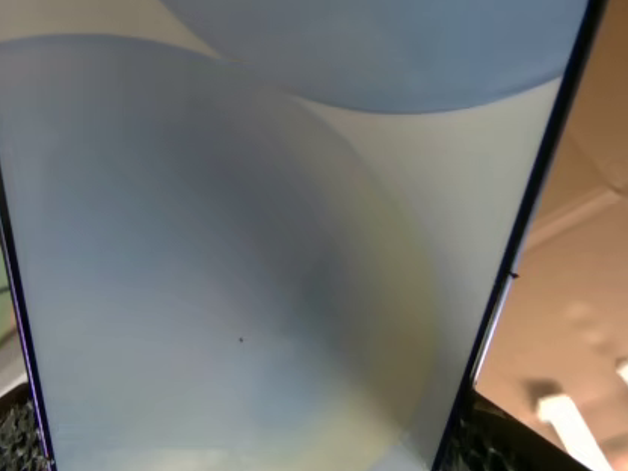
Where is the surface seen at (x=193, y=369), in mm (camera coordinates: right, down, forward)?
(-20, 22, 80)

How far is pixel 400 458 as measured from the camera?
9.2 centimetres

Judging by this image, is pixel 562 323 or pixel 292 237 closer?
pixel 292 237

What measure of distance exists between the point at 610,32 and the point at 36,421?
972mm

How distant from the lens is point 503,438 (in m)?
0.08

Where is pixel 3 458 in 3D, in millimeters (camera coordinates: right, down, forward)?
(-49, 35, 71)

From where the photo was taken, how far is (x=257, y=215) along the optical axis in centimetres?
7.1

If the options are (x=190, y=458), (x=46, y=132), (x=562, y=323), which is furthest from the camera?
(x=562, y=323)

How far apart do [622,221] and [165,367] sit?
37.70 inches

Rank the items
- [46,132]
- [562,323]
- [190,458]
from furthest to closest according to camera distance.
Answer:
1. [562,323]
2. [190,458]
3. [46,132]

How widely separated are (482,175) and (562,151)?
90.4 centimetres

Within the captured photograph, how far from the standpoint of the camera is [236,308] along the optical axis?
0.08 m

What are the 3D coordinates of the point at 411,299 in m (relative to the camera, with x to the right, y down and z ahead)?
(0.015, 0.010, 0.079)

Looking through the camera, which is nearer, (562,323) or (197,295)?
(197,295)

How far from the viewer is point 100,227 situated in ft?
0.23

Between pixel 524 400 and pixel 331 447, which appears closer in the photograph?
pixel 331 447

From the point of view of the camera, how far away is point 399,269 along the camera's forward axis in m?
0.08

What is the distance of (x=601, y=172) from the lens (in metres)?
0.87

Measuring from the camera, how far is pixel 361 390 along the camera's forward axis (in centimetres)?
8.6

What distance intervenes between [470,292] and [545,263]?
0.92 meters

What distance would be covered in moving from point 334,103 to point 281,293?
30 mm

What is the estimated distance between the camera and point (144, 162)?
0.215ft
